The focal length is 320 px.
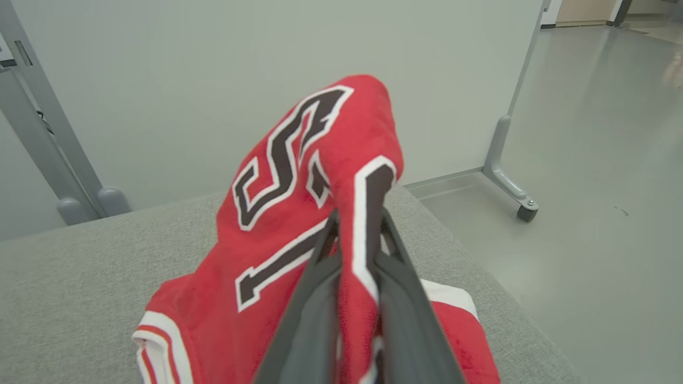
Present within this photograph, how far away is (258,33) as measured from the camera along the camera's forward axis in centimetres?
55.6

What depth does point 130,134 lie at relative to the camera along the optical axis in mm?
573

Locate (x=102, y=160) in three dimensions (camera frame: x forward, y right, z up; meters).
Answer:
(0.581, -0.430, 0.057)

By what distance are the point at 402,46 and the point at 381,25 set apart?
0.218 feet

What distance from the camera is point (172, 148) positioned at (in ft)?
2.012

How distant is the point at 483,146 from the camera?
929 mm

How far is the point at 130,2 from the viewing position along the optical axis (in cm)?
47.0

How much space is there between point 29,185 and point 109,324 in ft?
1.607

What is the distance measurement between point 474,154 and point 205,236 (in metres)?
0.813

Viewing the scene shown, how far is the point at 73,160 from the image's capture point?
562 millimetres

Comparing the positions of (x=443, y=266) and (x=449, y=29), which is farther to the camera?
(x=449, y=29)

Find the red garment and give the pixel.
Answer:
(295, 171)

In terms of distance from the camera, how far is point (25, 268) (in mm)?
294

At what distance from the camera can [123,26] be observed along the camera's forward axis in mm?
483

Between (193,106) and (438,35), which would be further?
(438,35)

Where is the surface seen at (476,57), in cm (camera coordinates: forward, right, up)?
(74.6, 31.4, 31.5)

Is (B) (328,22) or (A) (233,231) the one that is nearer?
(A) (233,231)

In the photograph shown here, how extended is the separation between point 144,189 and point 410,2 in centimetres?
63.7
